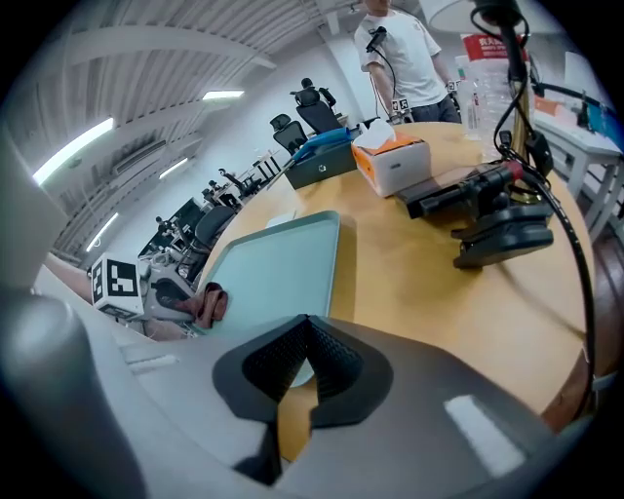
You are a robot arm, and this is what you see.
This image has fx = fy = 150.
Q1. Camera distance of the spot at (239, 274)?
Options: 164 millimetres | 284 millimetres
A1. 284 millimetres

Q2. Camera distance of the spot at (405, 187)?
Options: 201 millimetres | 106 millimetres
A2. 201 millimetres

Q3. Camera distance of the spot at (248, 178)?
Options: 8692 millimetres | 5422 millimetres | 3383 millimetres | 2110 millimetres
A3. 3383 millimetres

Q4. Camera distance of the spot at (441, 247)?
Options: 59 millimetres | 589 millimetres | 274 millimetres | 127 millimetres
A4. 127 millimetres

